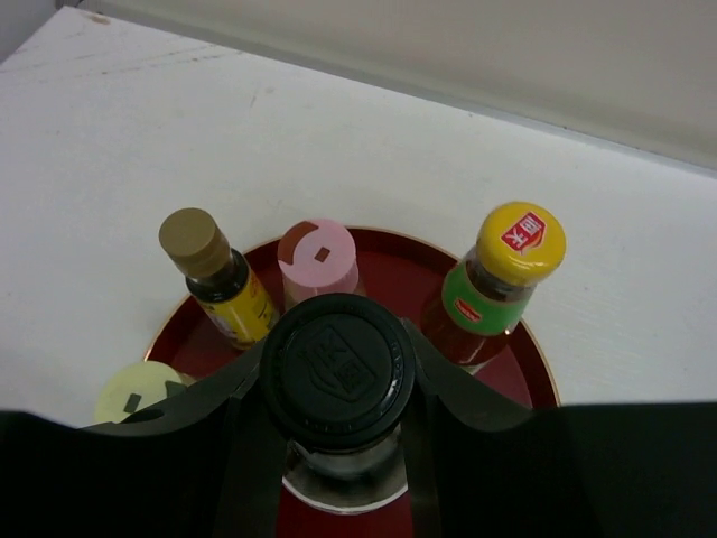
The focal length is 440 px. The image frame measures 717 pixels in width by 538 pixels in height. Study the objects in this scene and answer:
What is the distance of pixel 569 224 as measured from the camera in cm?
39.9

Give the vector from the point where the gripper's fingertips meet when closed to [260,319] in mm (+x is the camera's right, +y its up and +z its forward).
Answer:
(-61, -12, 144)

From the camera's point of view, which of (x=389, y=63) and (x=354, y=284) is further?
(x=389, y=63)

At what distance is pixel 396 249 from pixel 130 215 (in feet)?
0.801

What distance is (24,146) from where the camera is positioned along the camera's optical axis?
436 mm

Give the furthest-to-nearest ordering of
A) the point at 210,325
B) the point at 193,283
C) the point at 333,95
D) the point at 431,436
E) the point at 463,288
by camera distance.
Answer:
the point at 333,95 > the point at 210,325 > the point at 193,283 > the point at 463,288 > the point at 431,436

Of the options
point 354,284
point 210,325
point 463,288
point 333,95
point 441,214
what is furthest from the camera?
point 333,95

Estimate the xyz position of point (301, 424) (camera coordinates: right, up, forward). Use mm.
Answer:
(-12, -31, 90)

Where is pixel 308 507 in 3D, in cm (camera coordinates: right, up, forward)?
(-3.5, -15.7, 29.4)

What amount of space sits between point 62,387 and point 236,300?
187 millimetres

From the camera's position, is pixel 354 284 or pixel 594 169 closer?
pixel 354 284

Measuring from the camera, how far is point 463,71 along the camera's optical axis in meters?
0.464

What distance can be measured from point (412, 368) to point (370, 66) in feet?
1.541

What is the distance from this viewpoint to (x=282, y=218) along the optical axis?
40.0 cm

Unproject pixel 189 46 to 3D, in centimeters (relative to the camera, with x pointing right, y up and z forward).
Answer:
(-19.6, 26.0, 50.1)

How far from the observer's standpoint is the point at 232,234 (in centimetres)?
39.1

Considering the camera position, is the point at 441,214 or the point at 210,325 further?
the point at 441,214

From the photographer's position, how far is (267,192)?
1.350 ft

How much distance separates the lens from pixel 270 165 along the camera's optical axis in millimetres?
426

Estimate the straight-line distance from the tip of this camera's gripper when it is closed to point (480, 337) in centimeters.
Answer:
9.7

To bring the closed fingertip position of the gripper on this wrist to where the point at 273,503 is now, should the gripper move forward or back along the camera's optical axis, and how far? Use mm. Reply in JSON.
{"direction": "back", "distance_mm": 44}

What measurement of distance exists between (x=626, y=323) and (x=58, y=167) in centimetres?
53.6

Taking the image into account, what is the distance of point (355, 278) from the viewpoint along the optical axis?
271 millimetres

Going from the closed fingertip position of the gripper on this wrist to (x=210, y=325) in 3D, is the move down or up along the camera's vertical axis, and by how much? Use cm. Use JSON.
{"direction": "down", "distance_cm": 2.2}

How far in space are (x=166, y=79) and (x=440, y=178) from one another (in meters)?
0.320

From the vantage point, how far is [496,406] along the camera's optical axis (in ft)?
0.250

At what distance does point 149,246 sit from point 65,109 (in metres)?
0.207
